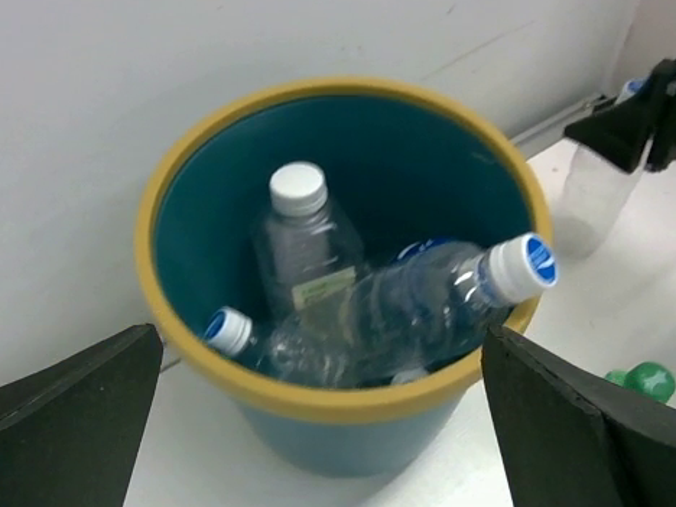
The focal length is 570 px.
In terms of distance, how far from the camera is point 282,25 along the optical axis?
0.47 metres

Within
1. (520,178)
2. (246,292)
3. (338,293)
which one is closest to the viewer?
(520,178)

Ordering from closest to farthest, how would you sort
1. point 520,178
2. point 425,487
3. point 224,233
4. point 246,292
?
point 520,178 < point 224,233 < point 246,292 < point 425,487

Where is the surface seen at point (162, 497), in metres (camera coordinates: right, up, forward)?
(-0.160, -0.222, 0.508)

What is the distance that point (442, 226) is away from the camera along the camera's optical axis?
45.4cm

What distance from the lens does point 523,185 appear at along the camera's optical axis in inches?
13.83

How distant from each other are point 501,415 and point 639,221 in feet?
2.09

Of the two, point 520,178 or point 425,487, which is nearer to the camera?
point 520,178

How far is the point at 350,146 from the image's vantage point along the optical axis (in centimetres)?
44.1

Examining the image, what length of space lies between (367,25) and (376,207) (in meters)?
0.17

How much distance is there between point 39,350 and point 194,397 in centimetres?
16.0

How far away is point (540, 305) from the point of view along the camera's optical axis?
0.61 meters

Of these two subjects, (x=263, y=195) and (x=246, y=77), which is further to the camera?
(x=246, y=77)

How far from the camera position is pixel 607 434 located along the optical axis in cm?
8.0

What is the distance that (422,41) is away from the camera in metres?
0.58

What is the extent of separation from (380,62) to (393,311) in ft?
1.06

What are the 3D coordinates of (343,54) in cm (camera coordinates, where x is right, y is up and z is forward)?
(0.5, 18.5, 52.9)

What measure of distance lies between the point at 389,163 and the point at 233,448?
0.30m

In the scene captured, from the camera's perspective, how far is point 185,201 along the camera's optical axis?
1.250 ft

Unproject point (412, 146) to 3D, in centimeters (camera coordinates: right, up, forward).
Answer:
(5.6, 8.0, 42.5)

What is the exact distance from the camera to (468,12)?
1.917 feet

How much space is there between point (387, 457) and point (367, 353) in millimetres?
107
